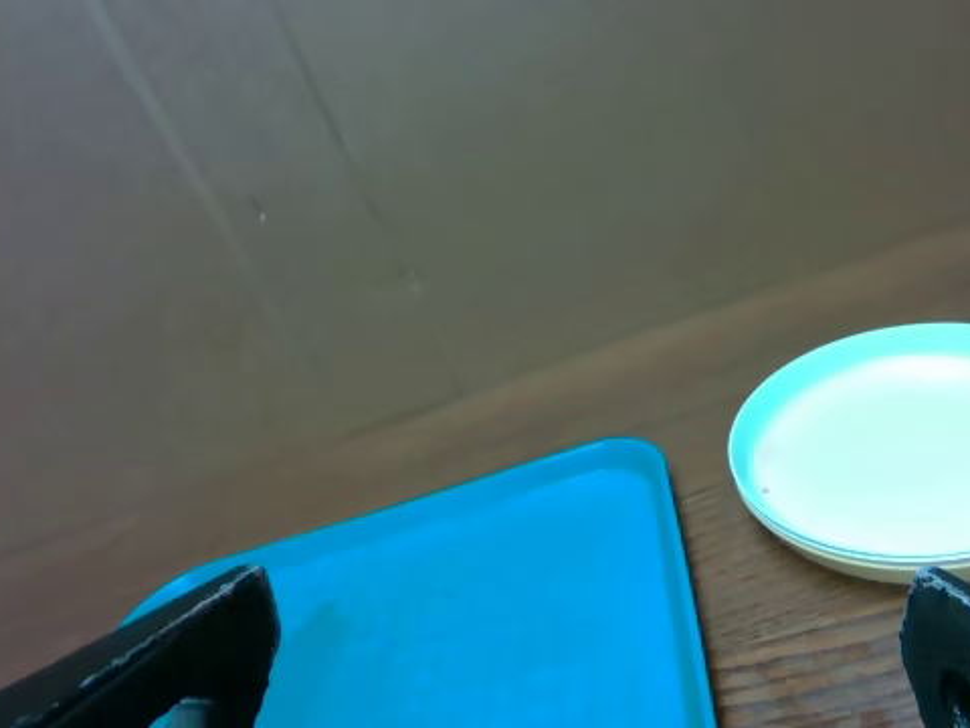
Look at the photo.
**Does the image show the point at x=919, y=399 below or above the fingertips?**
The point at x=919, y=399 appears above the fingertips in the image.

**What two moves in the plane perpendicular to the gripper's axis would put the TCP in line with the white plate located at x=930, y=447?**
Move 0.183 meters to the right and 0.116 meters down.

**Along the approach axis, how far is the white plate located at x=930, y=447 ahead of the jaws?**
Still 0.228 meters.

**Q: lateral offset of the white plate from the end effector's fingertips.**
My estimate is 0.183 meters to the right.

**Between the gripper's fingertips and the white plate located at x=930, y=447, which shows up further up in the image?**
The white plate located at x=930, y=447 is further up in the image.

